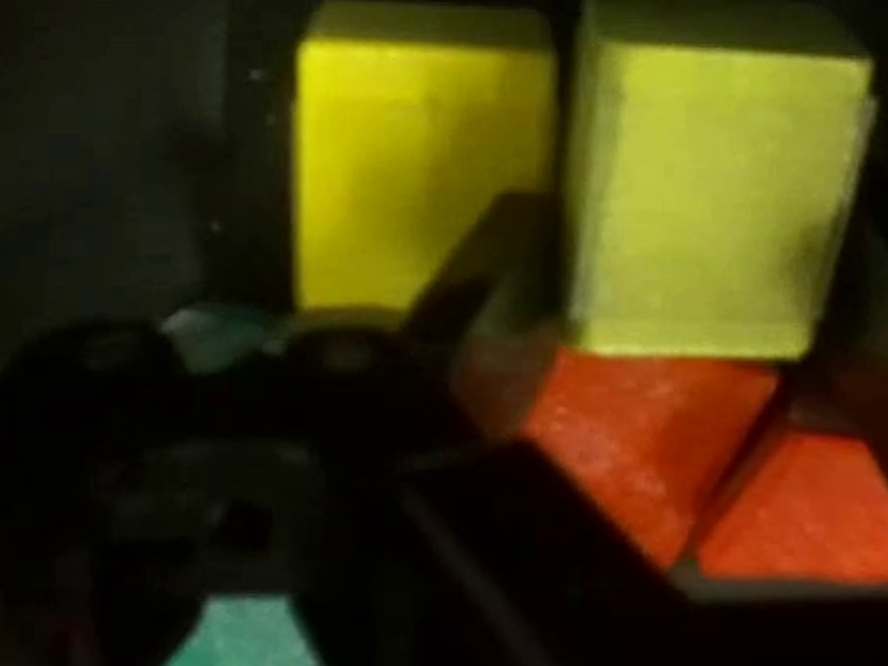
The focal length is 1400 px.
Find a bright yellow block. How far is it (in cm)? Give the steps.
Location: (417, 147)
Edge pixels: (289, 157), (556, 157)
Apparent size = 556 − 289 = 267 px
Actual size ≈ 3.0 cm
Depth = focal length × actual size ÷ apparent size = 1400 × 3.0 ÷ 267 = 15.7 cm
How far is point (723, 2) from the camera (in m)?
0.160
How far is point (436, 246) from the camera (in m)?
0.160
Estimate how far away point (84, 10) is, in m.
0.152
